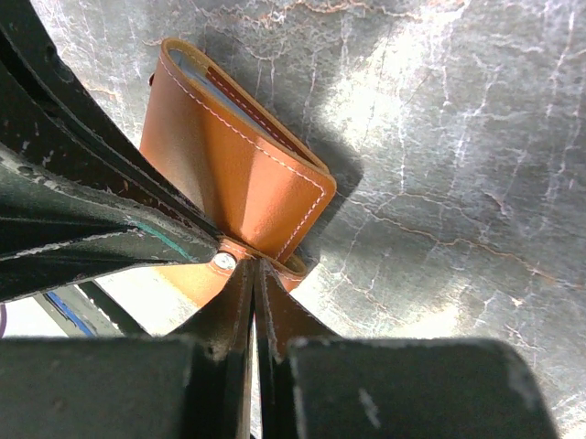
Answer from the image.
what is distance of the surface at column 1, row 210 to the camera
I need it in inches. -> It's about 3.9 in away.
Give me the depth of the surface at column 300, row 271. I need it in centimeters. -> That's 14.9 cm.
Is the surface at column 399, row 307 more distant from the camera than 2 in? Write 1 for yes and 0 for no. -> 1
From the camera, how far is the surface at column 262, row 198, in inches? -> Depth: 5.2 in.
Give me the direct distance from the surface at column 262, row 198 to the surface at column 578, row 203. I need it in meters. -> It comes to 0.083 m.
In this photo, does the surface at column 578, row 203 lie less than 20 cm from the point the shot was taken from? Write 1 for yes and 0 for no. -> 1
